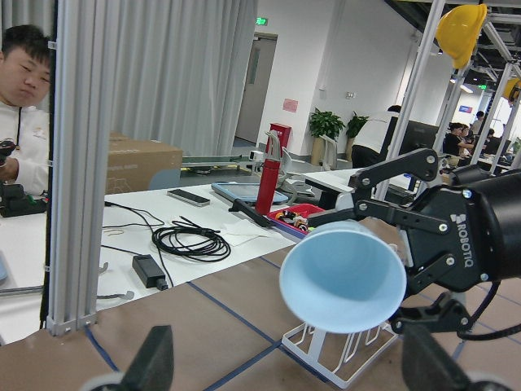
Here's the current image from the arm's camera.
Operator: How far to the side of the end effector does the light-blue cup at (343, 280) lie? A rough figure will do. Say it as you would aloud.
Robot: Right by five centimetres
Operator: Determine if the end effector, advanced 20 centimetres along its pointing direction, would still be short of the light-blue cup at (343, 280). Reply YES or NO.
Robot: NO
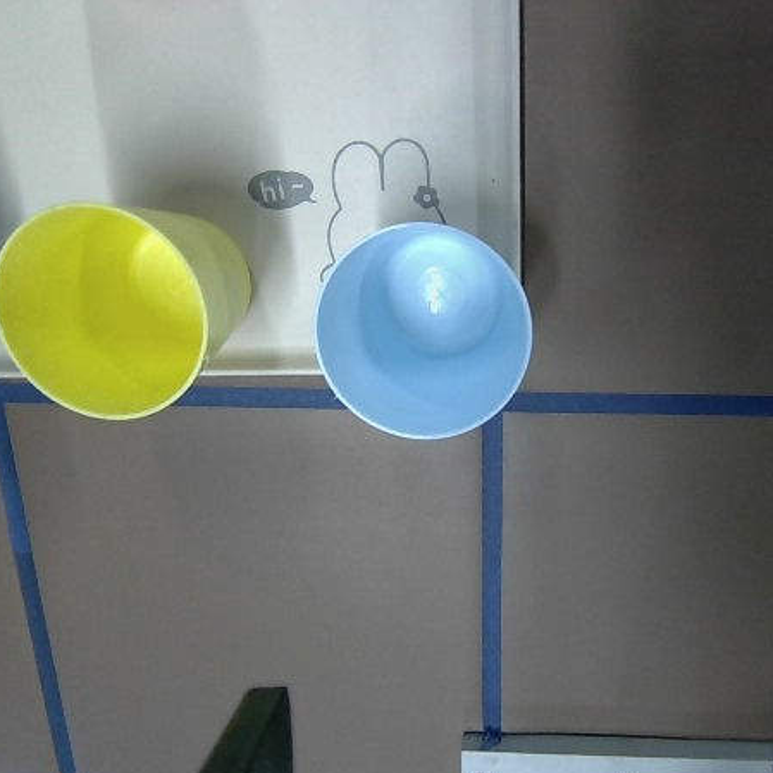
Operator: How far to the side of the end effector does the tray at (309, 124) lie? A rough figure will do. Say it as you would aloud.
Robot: Left by nine centimetres
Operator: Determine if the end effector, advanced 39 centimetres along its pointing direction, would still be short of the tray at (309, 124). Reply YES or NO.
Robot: NO
